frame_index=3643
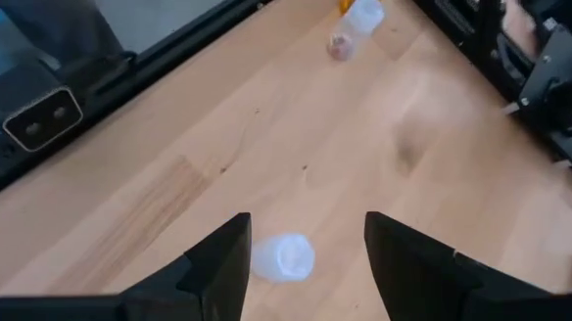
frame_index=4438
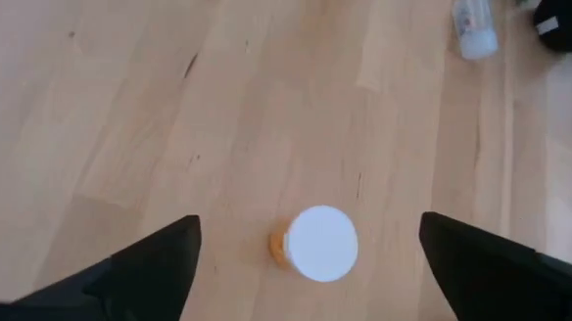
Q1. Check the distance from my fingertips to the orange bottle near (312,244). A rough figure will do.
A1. About 83 mm.

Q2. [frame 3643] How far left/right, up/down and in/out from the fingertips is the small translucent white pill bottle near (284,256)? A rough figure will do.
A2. Left 10 mm; down 71 mm; forward 84 mm.

